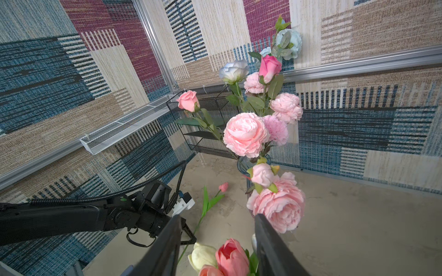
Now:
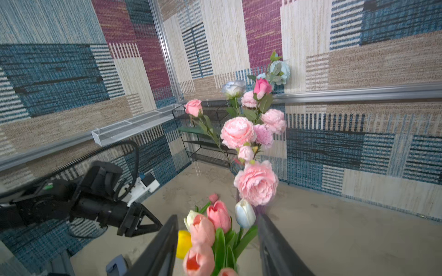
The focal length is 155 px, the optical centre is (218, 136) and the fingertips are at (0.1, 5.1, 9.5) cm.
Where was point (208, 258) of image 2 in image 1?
out of view
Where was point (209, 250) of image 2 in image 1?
out of view
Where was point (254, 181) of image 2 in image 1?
[276, 207]
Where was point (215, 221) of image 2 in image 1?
[229, 271]
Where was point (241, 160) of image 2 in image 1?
[257, 184]
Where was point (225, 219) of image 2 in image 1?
[241, 266]
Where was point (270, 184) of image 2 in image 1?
[297, 207]
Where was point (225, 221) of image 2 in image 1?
[242, 269]
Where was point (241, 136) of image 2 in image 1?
[250, 139]
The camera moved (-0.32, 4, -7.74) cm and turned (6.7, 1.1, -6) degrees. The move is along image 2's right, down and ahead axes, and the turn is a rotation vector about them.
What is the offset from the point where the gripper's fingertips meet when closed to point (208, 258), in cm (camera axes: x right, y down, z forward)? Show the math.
Same point in image 1: out of view, so can't triangulate
Estimated depth ≈ 16.1 cm
Right of the camera ≈ -1.1 cm
Down from the camera ≈ 11.8 cm
Offset = (right, down, depth) - fingertips = (-1.1, 11.8, 16.1) - (0.1, 5.1, 9.5) = (-1.2, 6.7, 6.6) cm
Would the fingertips close on that exact spot? no
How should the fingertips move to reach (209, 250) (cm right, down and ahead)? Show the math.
Same point in image 1: out of view, so can't triangulate
Estimated depth ≈ 17.0 cm
Right of the camera ≈ -1.0 cm
Down from the camera ≈ 11.6 cm
Offset = (right, down, depth) - fingertips = (-1.0, 11.6, 17.0) - (0.1, 5.1, 9.5) = (-1.1, 6.5, 7.5) cm
Would the fingertips close on that exact spot? no
